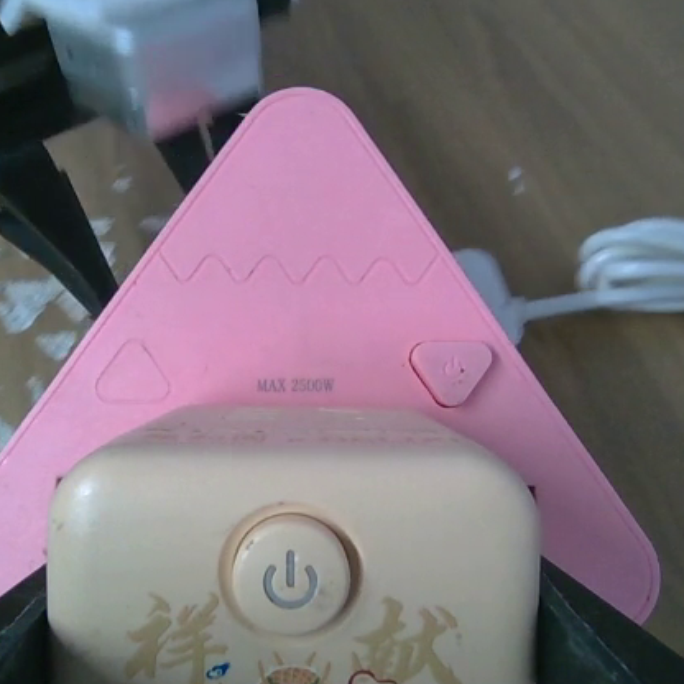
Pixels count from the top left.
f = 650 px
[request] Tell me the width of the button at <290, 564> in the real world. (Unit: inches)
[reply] Somewhere near 0.5in.
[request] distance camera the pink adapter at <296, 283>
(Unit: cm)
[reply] Around 13.3cm.
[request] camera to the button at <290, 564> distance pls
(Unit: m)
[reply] Looks like 0.070m.
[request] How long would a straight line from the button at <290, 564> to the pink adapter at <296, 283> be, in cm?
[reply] It comes to 7.4cm.
